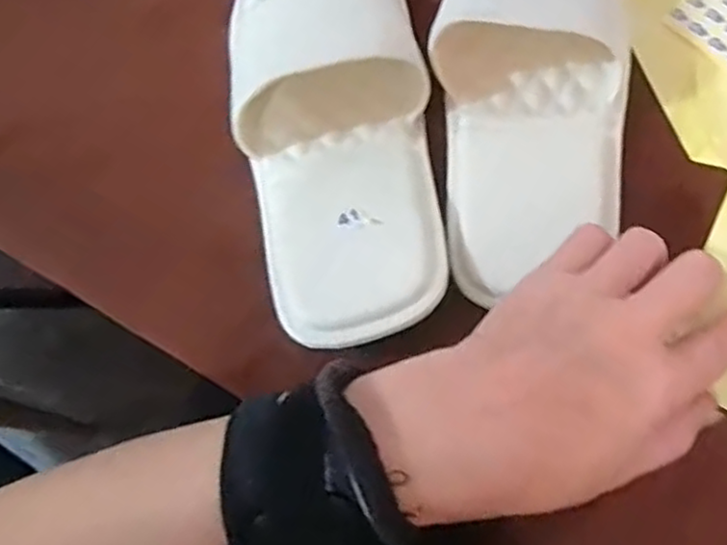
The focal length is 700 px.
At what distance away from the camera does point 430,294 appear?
30.3 cm

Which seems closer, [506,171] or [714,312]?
[714,312]

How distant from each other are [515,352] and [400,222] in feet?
0.307

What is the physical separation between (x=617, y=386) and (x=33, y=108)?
1.122 feet

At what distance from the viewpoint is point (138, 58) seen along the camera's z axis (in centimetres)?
42.0

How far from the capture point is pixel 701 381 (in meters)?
0.256

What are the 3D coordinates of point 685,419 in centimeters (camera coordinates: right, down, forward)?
(12.4, 5.6, 26.2)

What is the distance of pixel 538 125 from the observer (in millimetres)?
334

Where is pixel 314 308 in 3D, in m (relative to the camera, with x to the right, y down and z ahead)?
(-0.018, 0.014, 0.319)

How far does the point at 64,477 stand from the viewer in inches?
11.96

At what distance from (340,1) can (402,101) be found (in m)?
0.069

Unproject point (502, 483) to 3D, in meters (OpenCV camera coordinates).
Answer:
(0.049, 0.070, 0.247)

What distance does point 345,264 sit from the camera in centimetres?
32.0

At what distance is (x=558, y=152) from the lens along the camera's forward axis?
1.074 ft

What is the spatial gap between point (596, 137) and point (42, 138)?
29.4 cm

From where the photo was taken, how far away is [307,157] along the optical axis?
35.2 centimetres

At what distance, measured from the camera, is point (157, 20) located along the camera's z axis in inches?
16.81

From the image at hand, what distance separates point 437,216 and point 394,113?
0.063m

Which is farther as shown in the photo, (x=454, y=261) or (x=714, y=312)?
(x=454, y=261)

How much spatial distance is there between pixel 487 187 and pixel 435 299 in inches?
2.55
